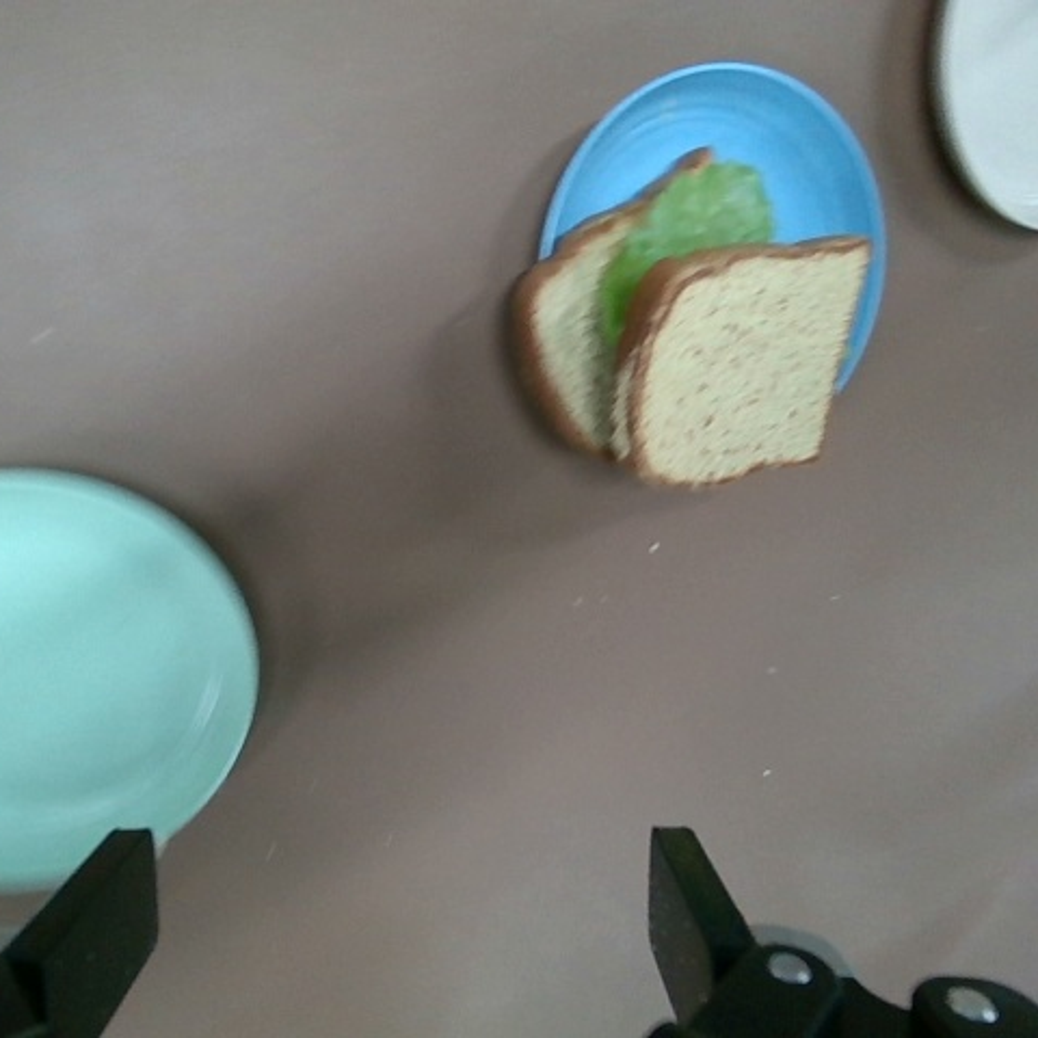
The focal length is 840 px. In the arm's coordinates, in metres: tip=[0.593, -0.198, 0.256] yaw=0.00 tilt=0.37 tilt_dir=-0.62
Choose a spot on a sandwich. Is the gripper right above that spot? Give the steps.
Sandwich: at (734, 357)
Going straight down, the gripper lands at: (270, 501)
Offset right in the picture: about 0.205 m
Offset up in the picture: about 0.067 m
Picture right, in the arm's axes = (cos(yaw), sin(yaw)) = (cos(0.00), sin(0.00)) = (1.000, 0.000)
Picture up, in the arm's axes = (-sin(yaw), cos(yaw)) = (0.000, 1.000)
Move = offset right * picture right + offset up * picture up = 0.205 * (1.000, 0.000) + 0.067 * (0.000, 1.000) = (0.205, 0.067) m
Target = tip + move = (0.593, -0.198) + (0.205, 0.067) = (0.798, -0.131) m
Distance to move = sqrt(0.205^2 + 0.067^2) = 0.216 m
Lined up (within 0.02 m)? 0.216 >= 0.02, so no
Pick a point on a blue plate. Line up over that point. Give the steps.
Blue plate: at (799, 130)
Going straight down, the gripper lands at: (270, 501)
Offset right in the picture: about 0.284 m
Offset up in the picture: about 0.174 m
Picture right, in the arm's axes = (cos(yaw), sin(yaw)) = (cos(0.00), sin(0.00)) = (1.000, 0.000)
Picture up, in the arm's axes = (-sin(yaw), cos(yaw)) = (0.000, 1.000)
Move = offset right * picture right + offset up * picture up = 0.284 * (1.000, 0.000) + 0.174 * (0.000, 1.000) = (0.284, 0.174) m
Target = tip + move = (0.593, -0.198) + (0.284, 0.174) = (0.877, -0.024) m
Distance to move = sqrt(0.284^2 + 0.174^2) = 0.333 m
Lined up before moving (within 0.02 m)? 0.333 >= 0.02, so no
